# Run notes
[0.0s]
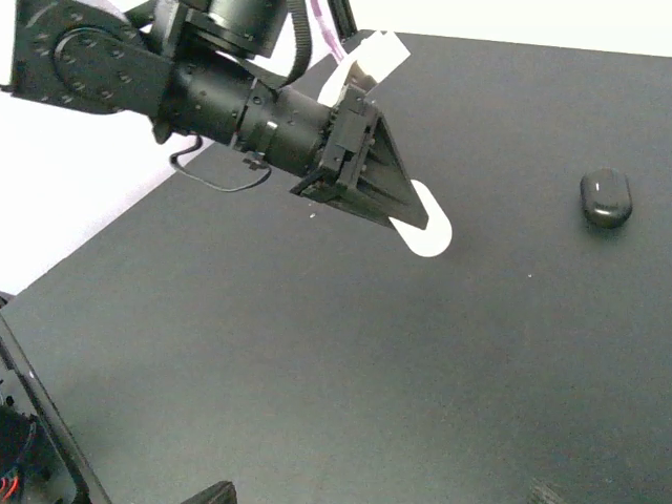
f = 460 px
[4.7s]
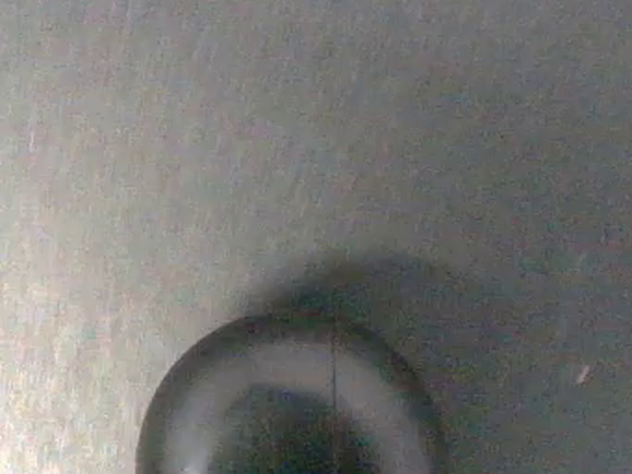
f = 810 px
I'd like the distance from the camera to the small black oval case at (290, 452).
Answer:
0.090 metres.
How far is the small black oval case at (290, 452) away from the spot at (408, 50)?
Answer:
0.059 metres.
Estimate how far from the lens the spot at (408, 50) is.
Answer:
0.116 metres.
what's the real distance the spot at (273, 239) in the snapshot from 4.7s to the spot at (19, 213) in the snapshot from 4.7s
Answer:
0.039 metres.
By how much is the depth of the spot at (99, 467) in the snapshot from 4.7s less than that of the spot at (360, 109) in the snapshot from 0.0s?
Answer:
0.184 metres.
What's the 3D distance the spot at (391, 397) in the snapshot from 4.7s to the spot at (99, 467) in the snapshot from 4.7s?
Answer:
0.053 metres.
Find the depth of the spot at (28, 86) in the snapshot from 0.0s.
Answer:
0.248 metres.
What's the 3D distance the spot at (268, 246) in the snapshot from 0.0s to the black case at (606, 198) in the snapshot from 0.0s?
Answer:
0.336 metres.
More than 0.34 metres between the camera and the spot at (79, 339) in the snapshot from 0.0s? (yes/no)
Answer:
Yes.
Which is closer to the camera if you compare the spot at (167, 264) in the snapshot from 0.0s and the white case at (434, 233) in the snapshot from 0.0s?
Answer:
The white case at (434, 233) in the snapshot from 0.0s.
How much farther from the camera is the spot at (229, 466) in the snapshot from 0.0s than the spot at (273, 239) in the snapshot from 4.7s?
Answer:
0.230 metres.
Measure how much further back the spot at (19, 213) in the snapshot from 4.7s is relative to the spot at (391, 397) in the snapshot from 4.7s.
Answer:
0.026 metres.
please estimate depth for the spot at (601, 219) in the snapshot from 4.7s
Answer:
0.118 metres.
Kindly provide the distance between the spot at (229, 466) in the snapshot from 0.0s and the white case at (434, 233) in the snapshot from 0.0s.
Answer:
0.239 metres.
